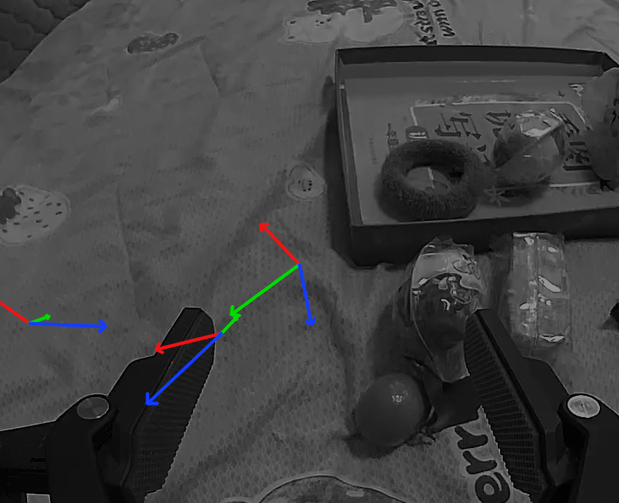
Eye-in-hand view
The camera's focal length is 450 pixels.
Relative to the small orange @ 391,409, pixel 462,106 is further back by 177 mm.
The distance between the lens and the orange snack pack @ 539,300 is 225 mm.
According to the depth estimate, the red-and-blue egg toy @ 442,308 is 209 mm from the camera.
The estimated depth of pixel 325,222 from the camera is 304 mm.
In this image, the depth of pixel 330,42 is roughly 465 mm.
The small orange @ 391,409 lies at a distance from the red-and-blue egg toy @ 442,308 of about 54 mm.
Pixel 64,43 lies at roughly 557 mm from the camera.
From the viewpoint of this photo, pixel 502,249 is 265 mm away.
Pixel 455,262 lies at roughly 223 mm from the camera.
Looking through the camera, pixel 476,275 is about 222 mm away.
